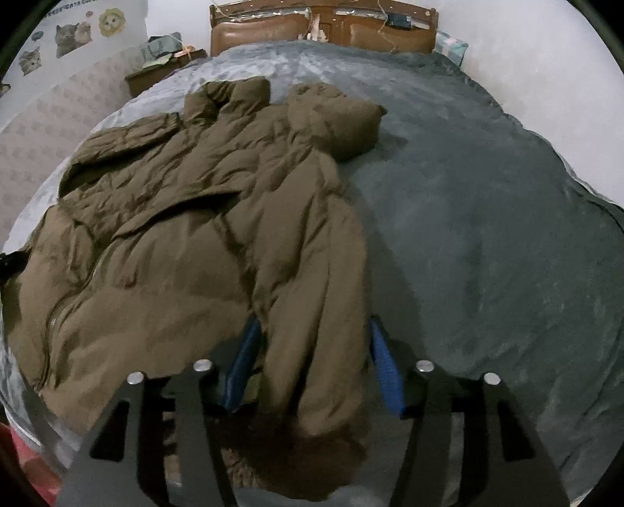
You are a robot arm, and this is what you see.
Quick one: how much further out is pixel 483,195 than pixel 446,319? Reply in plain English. Estimated 11.6 cm.
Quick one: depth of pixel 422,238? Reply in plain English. I'd estimate 26.0 cm.
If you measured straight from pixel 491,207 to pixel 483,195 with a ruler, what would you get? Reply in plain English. My estimate is 3.0 cm.
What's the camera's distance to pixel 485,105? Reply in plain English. Close to 69.5 cm.
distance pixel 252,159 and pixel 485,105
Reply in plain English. It comes to 108.5 cm.
